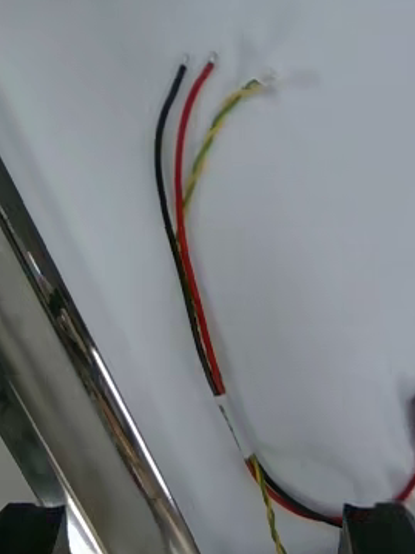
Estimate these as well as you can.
Question: what is distance of the spot at pixel (133, 147) to the camera
Answer: 165 millimeters.

Question: what is distance of the spot at pixel (411, 182) to the camera
Answer: 159 millimeters.

Question: what is distance of the spot at pixel (389, 84) to the camera
Answer: 150 millimeters.

Question: what is distance of the spot at pixel (219, 506) to the camera
Answer: 208 millimeters.

